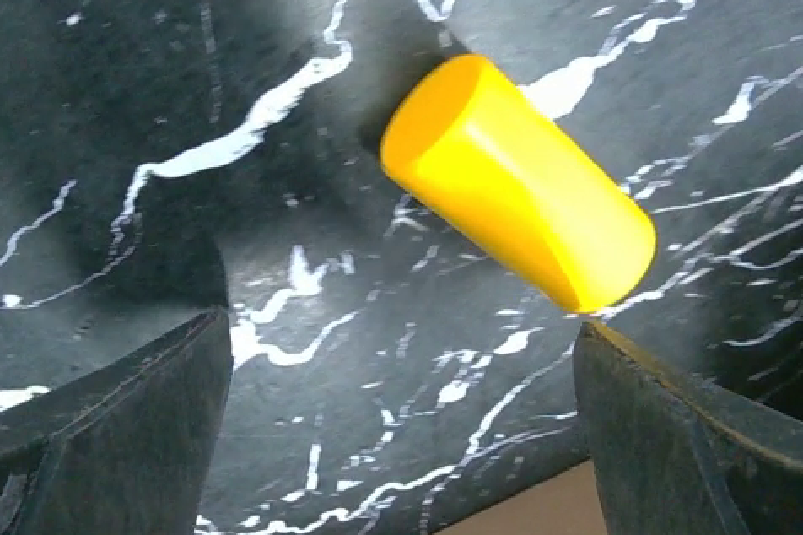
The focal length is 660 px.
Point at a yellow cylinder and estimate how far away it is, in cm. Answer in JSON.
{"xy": [520, 179], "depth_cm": 12.8}
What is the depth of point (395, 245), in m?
0.161
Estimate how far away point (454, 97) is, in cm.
12.7
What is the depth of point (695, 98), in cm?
16.1
